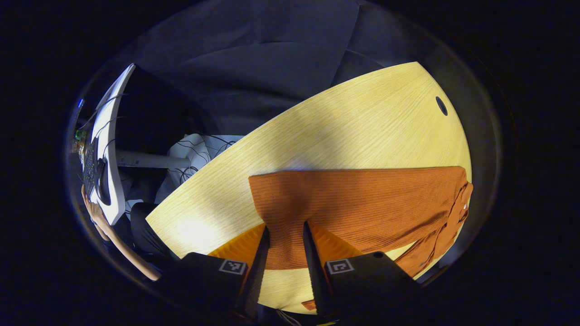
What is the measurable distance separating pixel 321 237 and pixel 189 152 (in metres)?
0.97

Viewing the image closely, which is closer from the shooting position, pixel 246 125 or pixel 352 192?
pixel 352 192

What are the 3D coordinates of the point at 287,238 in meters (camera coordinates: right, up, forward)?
(-0.001, -0.085, 0.135)

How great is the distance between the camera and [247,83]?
533mm

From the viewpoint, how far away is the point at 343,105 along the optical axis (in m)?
0.14

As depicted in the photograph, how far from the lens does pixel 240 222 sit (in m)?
0.14

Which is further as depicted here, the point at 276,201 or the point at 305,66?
the point at 305,66

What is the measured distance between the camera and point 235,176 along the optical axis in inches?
5.44

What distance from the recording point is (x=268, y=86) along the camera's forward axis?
56.1 centimetres

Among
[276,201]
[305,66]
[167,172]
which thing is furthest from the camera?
[167,172]

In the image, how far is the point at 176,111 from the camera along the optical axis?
23.47 inches

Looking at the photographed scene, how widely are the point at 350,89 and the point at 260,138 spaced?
0.13 metres

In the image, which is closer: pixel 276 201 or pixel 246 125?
pixel 276 201

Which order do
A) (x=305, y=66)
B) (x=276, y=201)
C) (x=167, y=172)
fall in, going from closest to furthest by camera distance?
(x=276, y=201) < (x=305, y=66) < (x=167, y=172)

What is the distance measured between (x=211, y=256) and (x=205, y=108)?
0.89 meters

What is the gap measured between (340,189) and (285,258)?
0.11 meters

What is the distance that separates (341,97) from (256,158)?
0.13 m

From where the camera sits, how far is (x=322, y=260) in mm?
74

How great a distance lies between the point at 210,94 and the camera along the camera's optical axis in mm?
576

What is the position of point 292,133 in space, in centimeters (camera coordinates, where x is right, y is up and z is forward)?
(0.3, 3.8, 14.1)

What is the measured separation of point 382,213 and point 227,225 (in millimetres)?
180

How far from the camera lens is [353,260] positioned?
62 millimetres

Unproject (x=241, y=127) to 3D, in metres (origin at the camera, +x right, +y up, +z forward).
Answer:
(-0.287, 0.275, 0.814)
